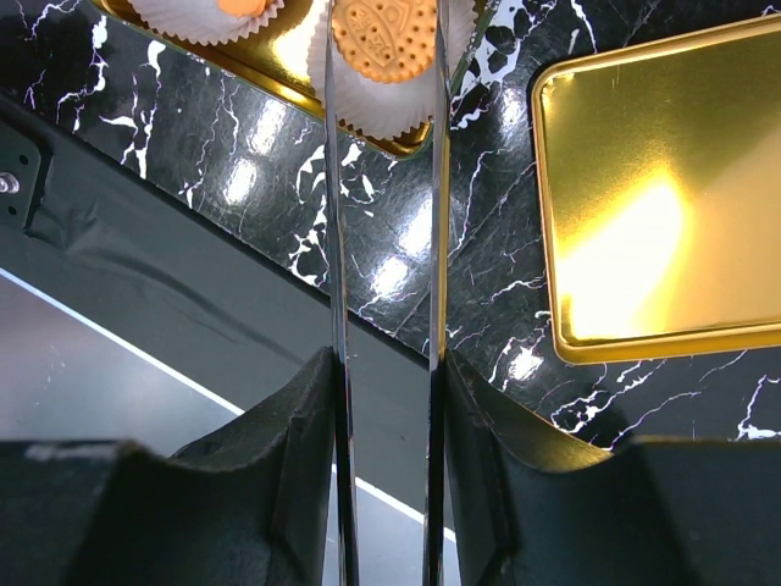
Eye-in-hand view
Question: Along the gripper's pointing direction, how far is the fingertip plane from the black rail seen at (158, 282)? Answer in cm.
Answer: 14.1 cm

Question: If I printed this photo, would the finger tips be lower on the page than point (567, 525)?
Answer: No

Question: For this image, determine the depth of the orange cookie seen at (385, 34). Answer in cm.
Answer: 19.3 cm

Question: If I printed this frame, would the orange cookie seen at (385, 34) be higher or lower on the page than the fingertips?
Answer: Higher

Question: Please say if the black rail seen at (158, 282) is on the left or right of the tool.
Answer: Left

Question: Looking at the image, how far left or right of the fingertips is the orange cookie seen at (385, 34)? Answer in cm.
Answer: 0.2 cm to the left

